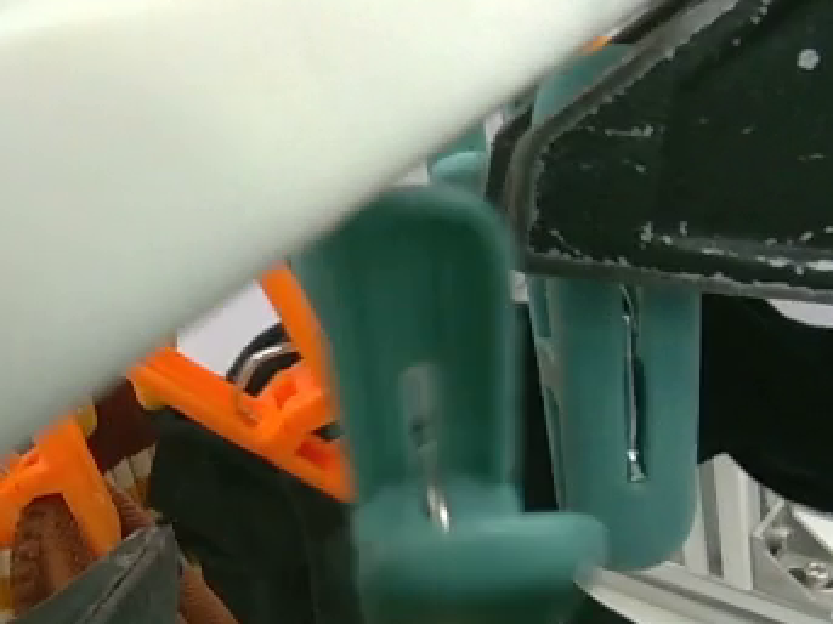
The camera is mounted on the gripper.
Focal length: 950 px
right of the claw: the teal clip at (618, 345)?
yes
